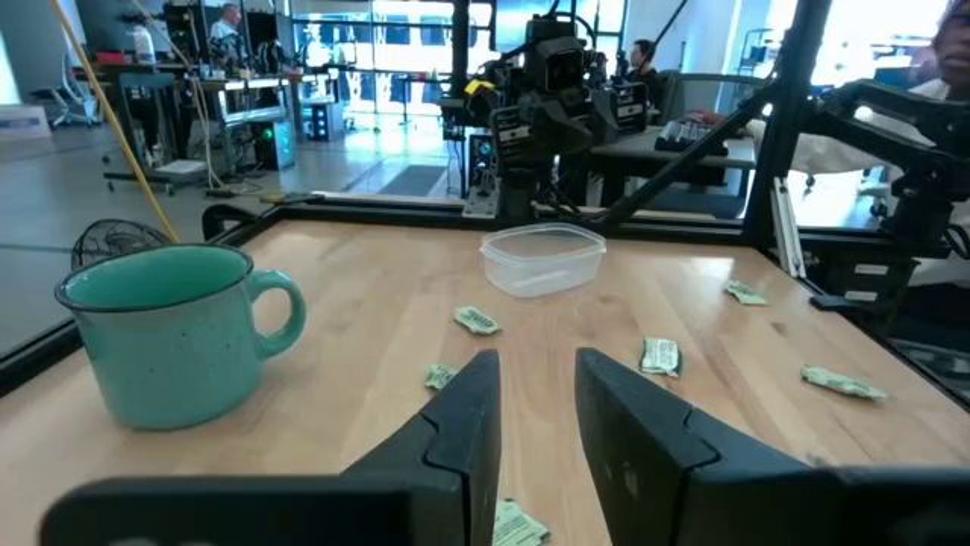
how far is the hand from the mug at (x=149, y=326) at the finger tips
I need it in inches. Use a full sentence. The separation between the fingertips and the mug at (x=149, y=326) measures 10.9 in.
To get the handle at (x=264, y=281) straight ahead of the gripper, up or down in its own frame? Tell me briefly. Move the gripper down.
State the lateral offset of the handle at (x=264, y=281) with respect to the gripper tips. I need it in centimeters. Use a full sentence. The left/right gap between the gripper fingers and the handle at (x=264, y=281) measures 17.7 cm to the left.
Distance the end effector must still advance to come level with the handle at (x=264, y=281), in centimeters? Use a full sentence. The approach depth from the fingertips to the handle at (x=264, y=281) is about 24.2 cm.
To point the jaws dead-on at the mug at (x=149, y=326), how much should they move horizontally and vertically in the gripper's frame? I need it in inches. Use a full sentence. It's 8.3 in to the left and 2.8 in down in the gripper's frame.
